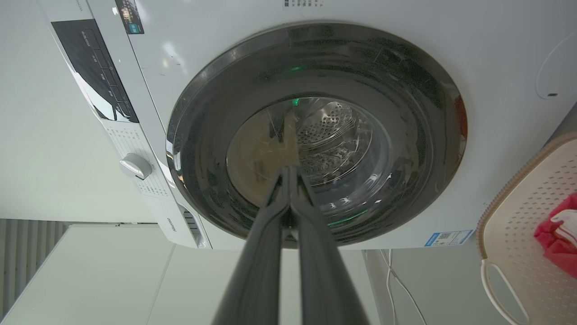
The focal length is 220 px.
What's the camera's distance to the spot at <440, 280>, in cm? Estimated at 78.1 cm.
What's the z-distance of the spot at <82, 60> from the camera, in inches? Around 13.0 in.
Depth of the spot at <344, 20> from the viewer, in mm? It's 277 mm away.
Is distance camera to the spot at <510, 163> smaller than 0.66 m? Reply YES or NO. YES
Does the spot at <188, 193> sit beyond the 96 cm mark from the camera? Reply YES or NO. NO
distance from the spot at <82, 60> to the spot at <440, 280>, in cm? Looks like 114.1 cm.
